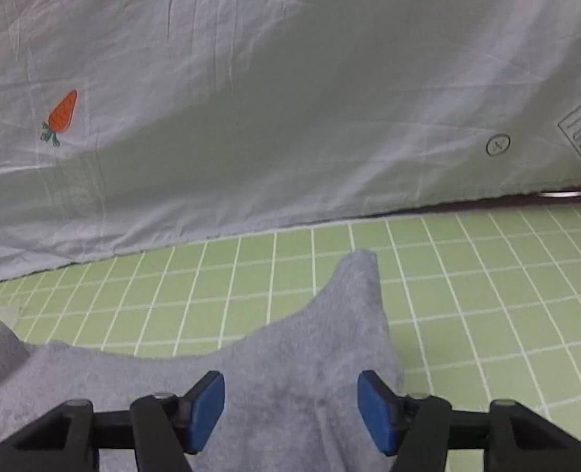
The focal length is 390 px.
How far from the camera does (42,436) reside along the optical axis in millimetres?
67

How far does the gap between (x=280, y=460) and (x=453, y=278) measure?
21.9 centimetres

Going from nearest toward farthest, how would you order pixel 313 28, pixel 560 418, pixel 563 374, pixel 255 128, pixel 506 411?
1. pixel 506 411
2. pixel 560 418
3. pixel 563 374
4. pixel 313 28
5. pixel 255 128

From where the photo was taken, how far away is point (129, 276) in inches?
15.81

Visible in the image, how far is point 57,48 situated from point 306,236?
33.3 cm

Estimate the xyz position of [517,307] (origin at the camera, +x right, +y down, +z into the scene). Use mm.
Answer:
(186, 54, 280)

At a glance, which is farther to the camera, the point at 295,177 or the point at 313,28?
the point at 295,177

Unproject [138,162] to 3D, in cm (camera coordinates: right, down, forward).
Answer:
(-16.1, -8.1, 39.4)

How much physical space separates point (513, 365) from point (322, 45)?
0.975ft

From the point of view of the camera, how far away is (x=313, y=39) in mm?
310

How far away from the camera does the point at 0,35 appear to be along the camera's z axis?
0.299 m

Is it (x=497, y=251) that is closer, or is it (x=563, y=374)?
(x=563, y=374)

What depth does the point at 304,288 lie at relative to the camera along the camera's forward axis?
34.3 centimetres

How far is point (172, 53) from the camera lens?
32.3 cm

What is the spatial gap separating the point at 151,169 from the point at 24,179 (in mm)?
181

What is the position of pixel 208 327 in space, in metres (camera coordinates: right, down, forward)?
(-0.070, 0.076, 0.322)

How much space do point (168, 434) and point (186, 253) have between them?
1.170 ft

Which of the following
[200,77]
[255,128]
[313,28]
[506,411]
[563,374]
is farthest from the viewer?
[255,128]

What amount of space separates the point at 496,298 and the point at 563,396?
10.5 centimetres

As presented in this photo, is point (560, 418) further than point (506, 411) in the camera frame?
Yes

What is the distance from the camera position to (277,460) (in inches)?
7.06

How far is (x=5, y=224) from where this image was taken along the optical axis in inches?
17.59

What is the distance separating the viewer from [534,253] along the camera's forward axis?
0.328 metres
